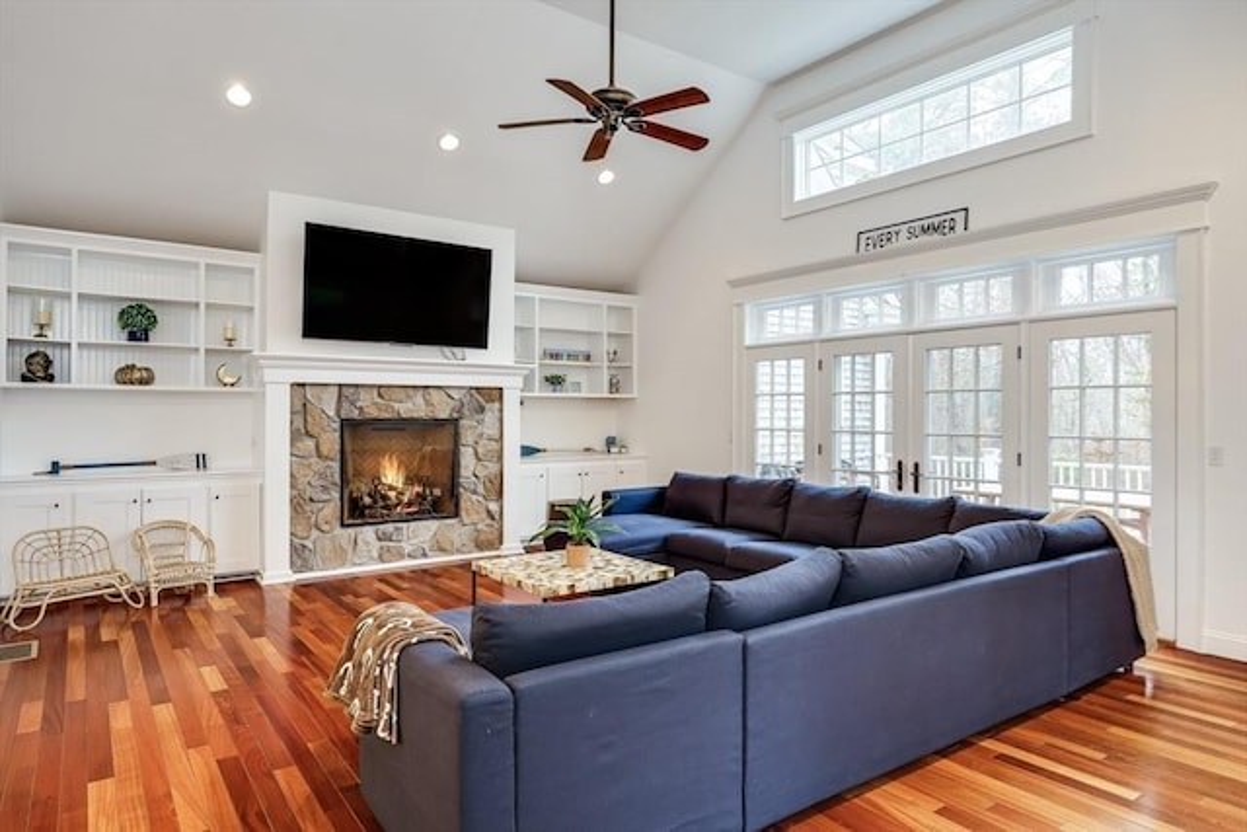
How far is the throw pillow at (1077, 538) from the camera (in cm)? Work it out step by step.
Edges: (1040, 554), (1112, 539)
Real size ≈ 37.6 cm
Size in pixels = sqrt((1112 - 1040)^2 + (554 - 539)^2) = 74 px
Focal length ≈ 750 px
Distance = focal length * real size / size in pixels = 750 * 37.6 / 74 = 381.1 cm
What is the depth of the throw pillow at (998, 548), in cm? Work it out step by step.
Edges: (964, 553), (1044, 537)
Real size ≈ 36.6 cm
Size in pixels = sqrt((1044 - 964)^2 + (553 - 537)^2) = 82 px
Distance = focal length * real size / size in pixels = 750 * 36.6 / 82 = 334.8 cm
